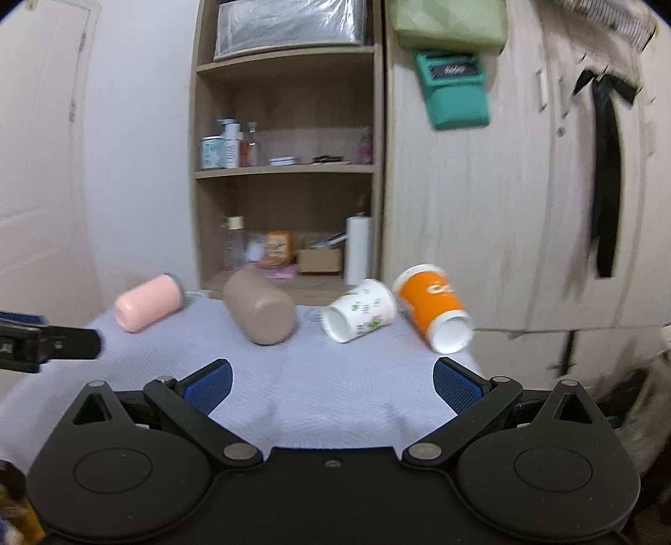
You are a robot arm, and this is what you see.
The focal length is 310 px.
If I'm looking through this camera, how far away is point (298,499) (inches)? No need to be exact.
2 in
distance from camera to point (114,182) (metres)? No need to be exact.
1.07 m
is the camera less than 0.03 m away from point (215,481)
No
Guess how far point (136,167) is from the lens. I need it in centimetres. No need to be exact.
104 cm
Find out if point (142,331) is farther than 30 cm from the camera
Yes
